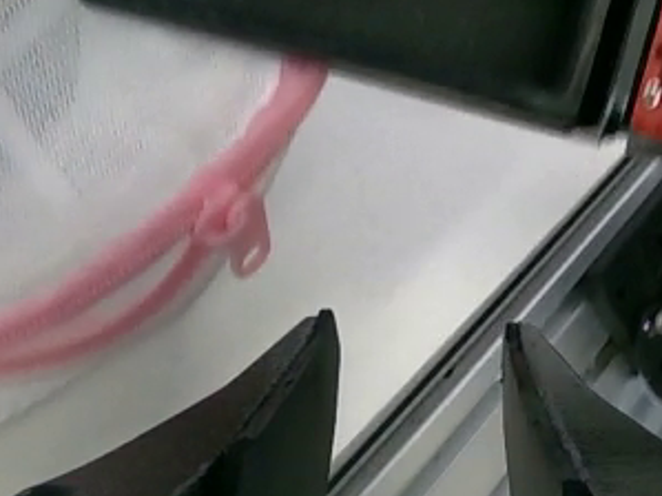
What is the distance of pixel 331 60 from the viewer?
12.5cm

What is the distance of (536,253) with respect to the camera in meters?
0.356

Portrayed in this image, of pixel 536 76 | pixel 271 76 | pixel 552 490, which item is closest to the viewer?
pixel 552 490

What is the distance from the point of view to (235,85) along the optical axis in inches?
5.34

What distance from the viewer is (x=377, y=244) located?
1.033 feet

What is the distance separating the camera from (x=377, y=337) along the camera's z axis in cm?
30.9

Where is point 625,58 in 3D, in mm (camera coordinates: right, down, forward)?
(35, -22, 98)

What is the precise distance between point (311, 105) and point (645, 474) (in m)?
0.081

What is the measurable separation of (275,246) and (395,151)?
0.064 meters

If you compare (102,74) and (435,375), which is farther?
(435,375)

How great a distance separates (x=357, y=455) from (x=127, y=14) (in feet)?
0.653

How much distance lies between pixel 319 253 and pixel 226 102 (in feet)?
0.553

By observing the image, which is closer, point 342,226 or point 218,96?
point 218,96

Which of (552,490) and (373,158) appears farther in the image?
(373,158)

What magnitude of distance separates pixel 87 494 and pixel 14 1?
0.082 m

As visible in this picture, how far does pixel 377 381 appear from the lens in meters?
0.307

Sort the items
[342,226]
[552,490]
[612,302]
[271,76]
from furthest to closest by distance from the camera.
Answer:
[612,302] → [342,226] → [271,76] → [552,490]

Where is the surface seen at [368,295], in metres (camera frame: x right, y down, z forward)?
(0.014, 0.017, 0.310)

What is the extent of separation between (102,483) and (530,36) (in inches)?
3.07

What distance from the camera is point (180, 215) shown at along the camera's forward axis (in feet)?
0.455

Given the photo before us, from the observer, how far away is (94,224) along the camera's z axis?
0.447ft

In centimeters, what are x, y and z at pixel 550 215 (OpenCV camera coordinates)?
(9.4, -1.4, 36.3)

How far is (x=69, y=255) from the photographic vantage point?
135 millimetres
